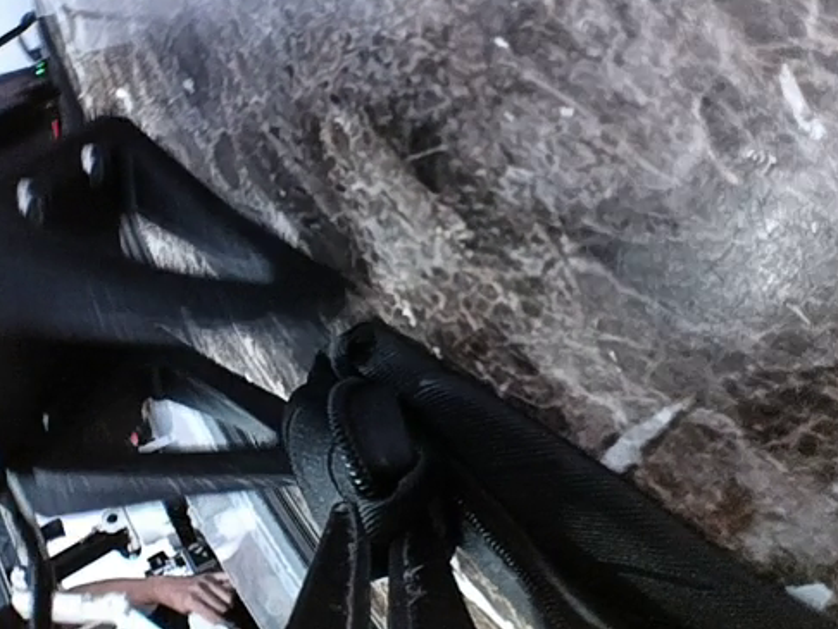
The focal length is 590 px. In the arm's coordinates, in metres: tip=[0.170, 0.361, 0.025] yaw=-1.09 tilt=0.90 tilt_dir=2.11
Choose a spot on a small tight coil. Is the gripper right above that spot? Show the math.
Small tight coil: at (364, 436)
Spot straight below the gripper: (458, 473)
Error right in the image ≈ -0.005 m
Error up in the image ≈ 0.020 m
Image right, in the arm's axes = (cos(yaw), sin(yaw)) = (cos(-1.09), sin(-1.09)) = (0.462, -0.887)
Image up, in the arm's axes = (-sin(yaw), cos(yaw)) = (0.887, 0.462)
Move = error right × image right + error up × image up = -0.005 × (0.462, -0.887) + 0.020 × (0.887, 0.462) = (0.015, 0.014) m
New position = tip + move = (0.170, 0.361) + (0.015, 0.014) = (0.185, 0.375) m
Length of the move = √(0.015² + 0.014²) = 0.021 m
Lined up (within 0.02 m)? 0.021 ≥ 0.02, so no
